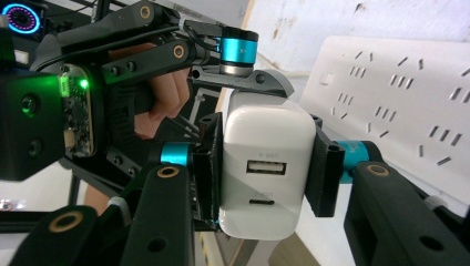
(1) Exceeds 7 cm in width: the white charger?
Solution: no
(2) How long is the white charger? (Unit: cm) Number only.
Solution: 5.6
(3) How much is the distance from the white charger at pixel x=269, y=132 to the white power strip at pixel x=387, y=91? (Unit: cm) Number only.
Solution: 15.1
